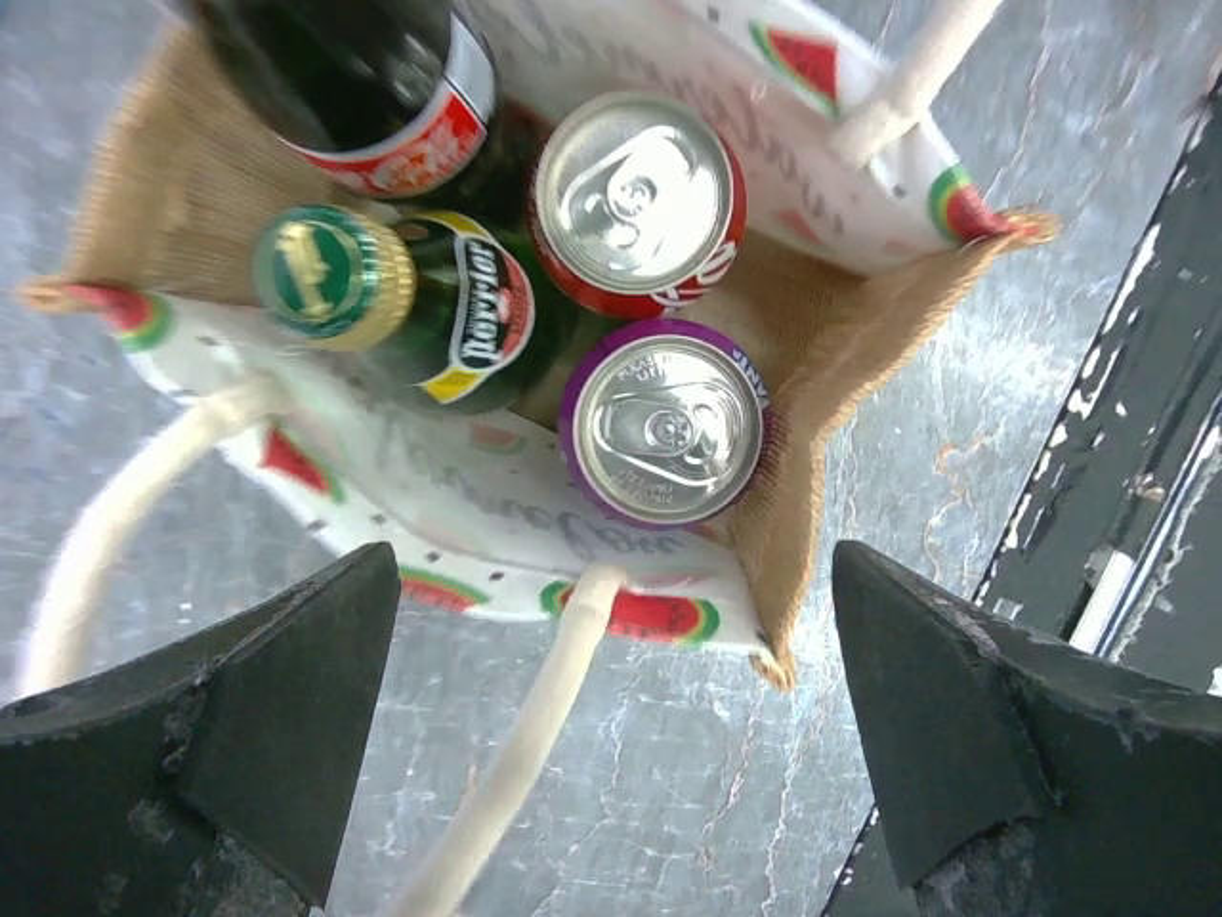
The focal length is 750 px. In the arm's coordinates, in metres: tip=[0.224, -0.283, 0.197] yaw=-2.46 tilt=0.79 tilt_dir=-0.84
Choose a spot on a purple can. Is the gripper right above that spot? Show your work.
Purple can: pixel (667, 426)
Spot straight below the gripper: (623, 501)
Gap right in the picture ≈ 0.013 m
Gap up in the picture ≈ 0.022 m
Picture right, in the arm's axes = (cos(yaw), sin(yaw)) = (cos(-2.46), sin(-2.46)) = (-0.777, -0.630)
Picture up, in the arm's axes = (-sin(yaw), cos(yaw)) = (0.630, -0.777)
Move = gap right × picture right + gap up × picture up = 0.013 × (-0.777, -0.630) + 0.022 × (0.630, -0.777) = (0.004, -0.025) m
Target = tip + move = (0.224, -0.283) + (0.004, -0.025) = (0.228, -0.308) m
Distance to move = √(0.004² + (-0.025)²) = 0.025 m
Lined up (within 0.02 m)? 0.025 ≥ 0.02, so no
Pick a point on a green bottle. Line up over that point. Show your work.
Green bottle: pixel (337, 272)
Spot straight below the gripper: (623, 501)
Gap right in the picture ≈ -0.049 m
Gap up in the picture ≈ 0.054 m
Picture right, in the arm's axes = (cos(yaw), sin(yaw)) = (cos(-2.46), sin(-2.46)) = (-0.777, -0.630)
Picture up, in the arm's axes = (-sin(yaw), cos(yaw)) = (0.630, -0.777)
Move = gap right × picture right + gap up × picture up = -0.049 × (-0.777, -0.630) + 0.054 × (0.630, -0.777) = (0.072, -0.011) m
Target = tip + move = (0.224, -0.283) + (0.072, -0.011) = (0.296, -0.294) m
Distance to move = √(0.072² + (-0.011)²) = 0.073 m
Lined up before the move (within 0.02 m)? 0.073 ≥ 0.02, so no
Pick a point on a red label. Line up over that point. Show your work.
Red label: pixel (422, 153)
Spot straight below the gripper: (623, 501)
Gap right in the picture ≈ -0.049 m
Gap up in the picture ≈ 0.092 m
Picture right, in the arm's axes = (cos(yaw), sin(yaw)) = (cos(-2.46), sin(-2.46)) = (-0.777, -0.630)
Picture up, in the arm's axes = (-sin(yaw), cos(yaw)) = (0.630, -0.777)
Move = gap right × picture right + gap up × picture up = -0.049 × (-0.777, -0.630) + 0.092 × (0.630, -0.777) = (0.096, -0.041) m
Target = tip + move = (0.224, -0.283) + (0.096, -0.041) = (0.320, -0.324) m
Distance to move = √(0.096² + (-0.041)²) = 0.104 m
Lined up before the move (within 0.02 m)? 0.104 ≥ 0.02, so no
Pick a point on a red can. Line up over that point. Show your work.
Red can: pixel (636, 197)
Spot straight below the gripper: (623, 501)
Gap right in the picture ≈ 0.004 m
Gap up in the picture ≈ 0.084 m
Picture right, in the arm's axes = (cos(yaw), sin(yaw)) = (cos(-2.46), sin(-2.46)) = (-0.777, -0.630)
Picture up, in the arm's axes = (-sin(yaw), cos(yaw)) = (0.630, -0.777)
Move = gap right × picture right + gap up × picture up = 0.004 × (-0.777, -0.630) + 0.084 × (0.630, -0.777) = (0.050, -0.068) m
Target = tip + move = (0.224, -0.283) + (0.050, -0.068) = (0.274, -0.351) m
Distance to move = √(0.050² + (-0.068)²) = 0.084 m
Lined up before the move (within 0.02 m)? 0.084 ≥ 0.02, so no
